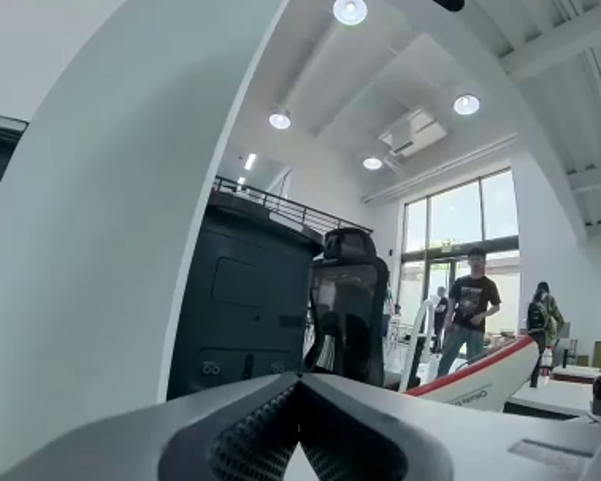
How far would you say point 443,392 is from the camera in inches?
6.29

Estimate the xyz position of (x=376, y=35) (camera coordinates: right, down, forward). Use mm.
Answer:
(1471, -4051, 3788)

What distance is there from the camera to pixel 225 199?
0.610 metres

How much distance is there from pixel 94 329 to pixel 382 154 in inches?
299.26

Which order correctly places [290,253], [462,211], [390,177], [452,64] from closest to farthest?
[290,253] < [452,64] < [462,211] < [390,177]

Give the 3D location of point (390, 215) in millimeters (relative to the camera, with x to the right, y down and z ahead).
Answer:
(2901, -836, 7385)

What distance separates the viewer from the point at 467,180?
5280mm

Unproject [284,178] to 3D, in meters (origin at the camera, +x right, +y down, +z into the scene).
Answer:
(-0.454, -1.778, 6.735)

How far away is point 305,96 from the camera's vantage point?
5599 millimetres

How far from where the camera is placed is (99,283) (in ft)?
0.549

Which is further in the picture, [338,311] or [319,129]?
[319,129]

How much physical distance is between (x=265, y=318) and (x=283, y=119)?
6241 millimetres

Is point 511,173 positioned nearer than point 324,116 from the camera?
Yes

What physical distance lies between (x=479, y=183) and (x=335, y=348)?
20.191 ft

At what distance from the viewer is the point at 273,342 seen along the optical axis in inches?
27.90

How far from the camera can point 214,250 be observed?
0.630 m

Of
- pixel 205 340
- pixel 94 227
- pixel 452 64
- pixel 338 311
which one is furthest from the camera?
pixel 452 64

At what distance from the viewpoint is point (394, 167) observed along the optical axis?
22.623 ft

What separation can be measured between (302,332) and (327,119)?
658.0cm

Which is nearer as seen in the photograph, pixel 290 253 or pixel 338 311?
pixel 290 253

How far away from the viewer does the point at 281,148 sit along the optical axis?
6438 millimetres

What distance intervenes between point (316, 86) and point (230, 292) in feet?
20.001

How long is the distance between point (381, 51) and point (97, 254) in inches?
230.23
